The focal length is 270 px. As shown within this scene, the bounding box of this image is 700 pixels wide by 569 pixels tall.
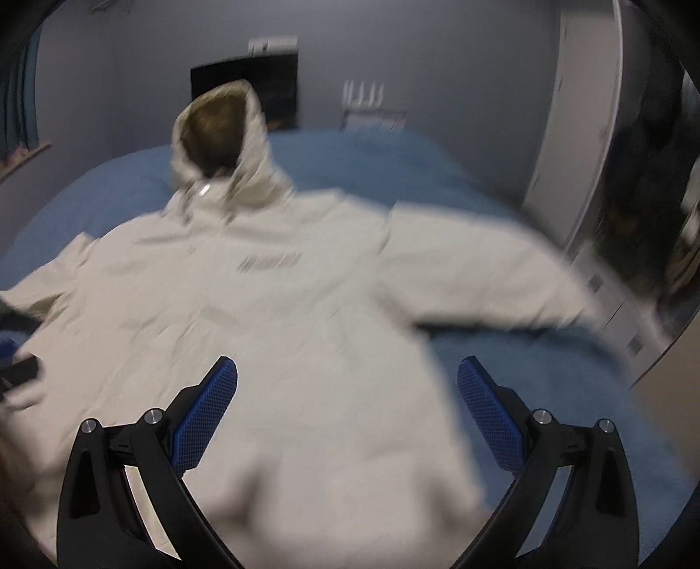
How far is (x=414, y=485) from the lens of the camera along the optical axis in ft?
0.493

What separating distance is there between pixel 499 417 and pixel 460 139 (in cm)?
215.2

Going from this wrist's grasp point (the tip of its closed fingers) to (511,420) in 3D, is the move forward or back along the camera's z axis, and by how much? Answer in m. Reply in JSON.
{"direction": "back", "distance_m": 0.064}

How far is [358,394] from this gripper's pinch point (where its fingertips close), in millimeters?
100

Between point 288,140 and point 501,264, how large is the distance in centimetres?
78.8

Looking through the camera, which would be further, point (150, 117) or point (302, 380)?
point (150, 117)

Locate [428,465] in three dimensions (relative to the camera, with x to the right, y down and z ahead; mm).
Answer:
(61, 135, 163)

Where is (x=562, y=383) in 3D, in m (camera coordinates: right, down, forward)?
(0.267, 0.121, 0.240)

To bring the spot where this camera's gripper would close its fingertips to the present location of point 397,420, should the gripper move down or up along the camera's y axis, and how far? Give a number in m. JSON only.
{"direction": "down", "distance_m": 0.071}

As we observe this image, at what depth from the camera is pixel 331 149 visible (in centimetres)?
71.4

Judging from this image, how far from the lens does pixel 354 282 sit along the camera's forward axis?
31.5cm

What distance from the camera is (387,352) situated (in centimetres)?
25.1

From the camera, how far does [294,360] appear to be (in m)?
0.246

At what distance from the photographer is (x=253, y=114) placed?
39.8cm

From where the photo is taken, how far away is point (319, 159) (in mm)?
650

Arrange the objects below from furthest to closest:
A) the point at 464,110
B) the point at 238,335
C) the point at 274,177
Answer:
the point at 464,110 → the point at 274,177 → the point at 238,335

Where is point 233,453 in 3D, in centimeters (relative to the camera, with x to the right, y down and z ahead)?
(-8.3, 12.3, 15.7)

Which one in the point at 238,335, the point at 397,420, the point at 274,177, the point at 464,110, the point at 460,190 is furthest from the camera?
the point at 464,110

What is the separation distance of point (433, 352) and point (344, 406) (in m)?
0.124

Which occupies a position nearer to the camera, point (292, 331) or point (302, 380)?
point (302, 380)

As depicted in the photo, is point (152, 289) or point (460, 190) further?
point (460, 190)

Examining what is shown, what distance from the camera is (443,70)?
52.68 inches

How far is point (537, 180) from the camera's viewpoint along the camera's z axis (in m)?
1.859

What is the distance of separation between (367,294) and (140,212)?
1.794 ft

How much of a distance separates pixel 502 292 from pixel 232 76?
1839 mm

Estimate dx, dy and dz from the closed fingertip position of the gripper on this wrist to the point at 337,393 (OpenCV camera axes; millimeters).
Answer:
(-9, 54, 85)

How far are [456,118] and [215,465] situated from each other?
7.131ft
